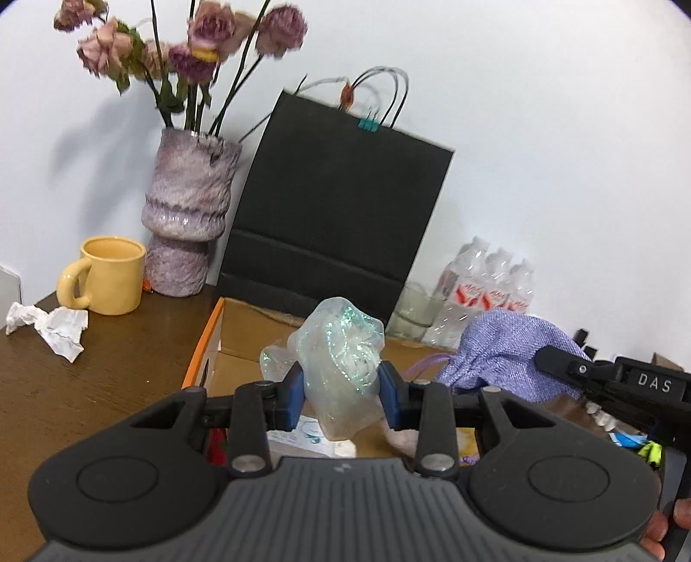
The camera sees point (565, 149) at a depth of 51.9 centimeters.
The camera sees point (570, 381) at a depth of 17.0 centimeters.
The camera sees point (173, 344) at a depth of 34.5 centimeters.
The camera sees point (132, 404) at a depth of 23.8 centimeters.
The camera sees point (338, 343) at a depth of 13.7 centimeters.
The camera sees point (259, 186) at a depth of 40.2 centimeters.
